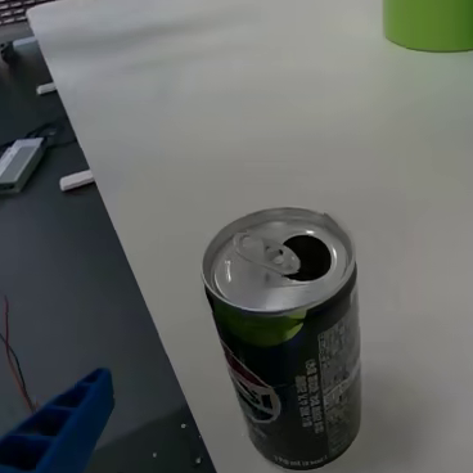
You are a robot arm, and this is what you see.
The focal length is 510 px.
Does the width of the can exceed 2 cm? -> yes
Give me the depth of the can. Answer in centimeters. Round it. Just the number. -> 16
